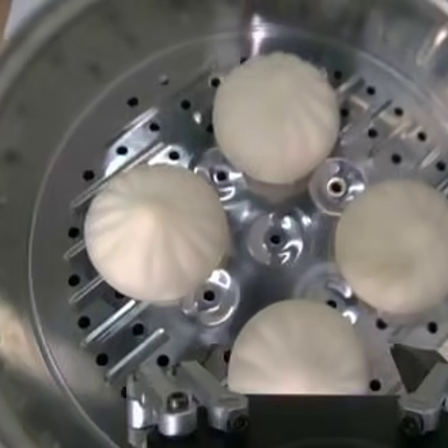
Query: How wide does the hand have to open to take the off-white bun at x=276, y=102? (Unit: centimetres) Round it. Just the number.
Result: 7
Query: Depth reading at the off-white bun at x=276, y=102? (Unit: centimetres) Round it. Just the number.
Result: 24
